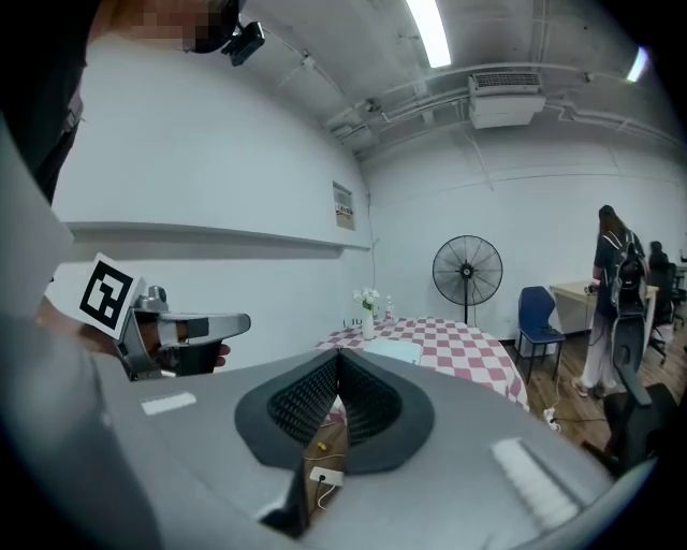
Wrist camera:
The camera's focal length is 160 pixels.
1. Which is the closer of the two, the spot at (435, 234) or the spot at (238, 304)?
the spot at (238, 304)
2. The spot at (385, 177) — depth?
2.21 meters
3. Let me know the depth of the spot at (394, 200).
2.18 meters
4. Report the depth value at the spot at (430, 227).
1.93 meters
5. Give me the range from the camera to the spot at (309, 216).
1.36 meters
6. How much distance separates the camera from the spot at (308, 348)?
1.42 meters
